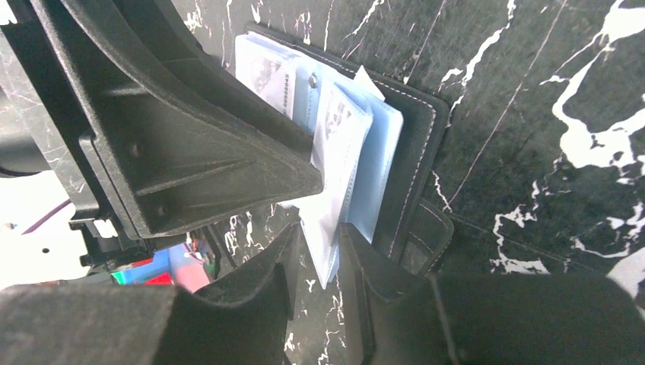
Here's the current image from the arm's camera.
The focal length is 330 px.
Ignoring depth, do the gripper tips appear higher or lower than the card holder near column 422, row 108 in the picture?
Lower.
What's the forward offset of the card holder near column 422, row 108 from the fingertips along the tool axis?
2.3 centimeters.
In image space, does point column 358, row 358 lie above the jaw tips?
No.
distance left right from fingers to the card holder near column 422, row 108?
Right by 4.0 centimeters.
